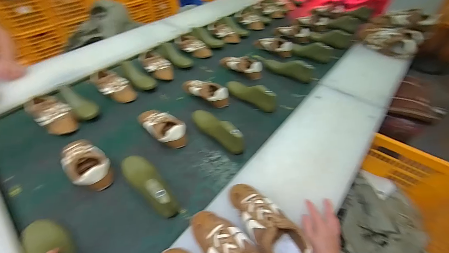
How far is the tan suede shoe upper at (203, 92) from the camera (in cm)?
82.5
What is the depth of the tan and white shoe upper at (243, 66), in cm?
96.2
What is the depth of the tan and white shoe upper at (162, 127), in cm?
69.9
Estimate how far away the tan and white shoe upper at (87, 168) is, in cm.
60.0
